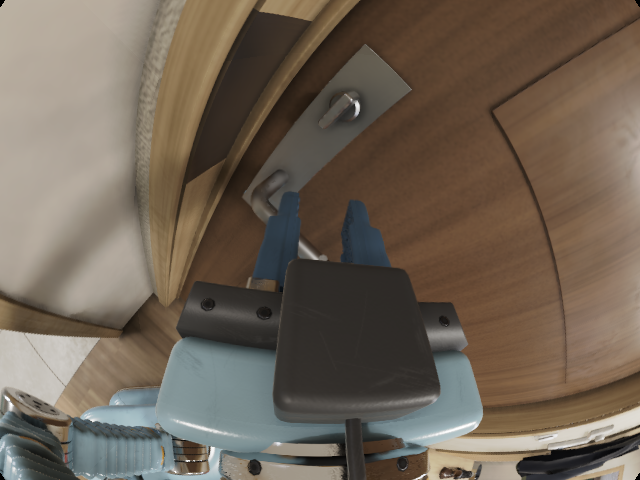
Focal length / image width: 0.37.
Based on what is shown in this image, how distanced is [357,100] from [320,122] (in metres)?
0.03

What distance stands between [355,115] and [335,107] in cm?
2.5

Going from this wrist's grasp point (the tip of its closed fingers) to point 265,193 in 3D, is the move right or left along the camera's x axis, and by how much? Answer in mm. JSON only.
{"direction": "left", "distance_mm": 53}

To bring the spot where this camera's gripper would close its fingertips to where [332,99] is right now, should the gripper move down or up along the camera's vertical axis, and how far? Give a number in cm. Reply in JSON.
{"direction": "up", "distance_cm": 9.5}

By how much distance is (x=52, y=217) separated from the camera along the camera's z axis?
138 mm

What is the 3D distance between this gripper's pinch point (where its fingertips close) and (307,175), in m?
0.10

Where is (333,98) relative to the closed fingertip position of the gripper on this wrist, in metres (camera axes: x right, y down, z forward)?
(0.010, -0.095, 0.010)

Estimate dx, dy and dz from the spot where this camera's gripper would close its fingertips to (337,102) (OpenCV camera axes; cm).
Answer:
(1.1, -8.0, -0.7)

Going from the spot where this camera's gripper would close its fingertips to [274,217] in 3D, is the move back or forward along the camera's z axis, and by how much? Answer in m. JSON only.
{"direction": "back", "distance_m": 0.036}

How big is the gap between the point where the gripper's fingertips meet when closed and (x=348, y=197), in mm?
88

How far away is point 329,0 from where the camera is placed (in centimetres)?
10.5

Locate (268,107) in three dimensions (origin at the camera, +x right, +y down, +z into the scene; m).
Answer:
(-0.047, -0.120, 0.190)

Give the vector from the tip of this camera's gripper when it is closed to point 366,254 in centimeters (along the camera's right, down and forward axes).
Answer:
(2.1, 2.4, -4.7)

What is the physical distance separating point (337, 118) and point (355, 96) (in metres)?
0.02

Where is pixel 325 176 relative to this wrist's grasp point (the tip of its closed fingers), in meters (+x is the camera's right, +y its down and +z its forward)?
(0.004, -0.046, 0.075)

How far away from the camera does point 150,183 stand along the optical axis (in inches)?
8.66

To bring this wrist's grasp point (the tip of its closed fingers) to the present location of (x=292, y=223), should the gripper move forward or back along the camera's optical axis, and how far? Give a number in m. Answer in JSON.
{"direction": "back", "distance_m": 0.037}

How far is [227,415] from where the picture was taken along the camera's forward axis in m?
0.04

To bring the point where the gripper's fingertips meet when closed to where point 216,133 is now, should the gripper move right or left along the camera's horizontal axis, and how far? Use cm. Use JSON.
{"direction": "left", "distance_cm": 9.0}

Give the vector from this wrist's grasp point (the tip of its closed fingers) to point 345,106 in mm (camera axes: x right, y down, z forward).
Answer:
(17, -77, -7)
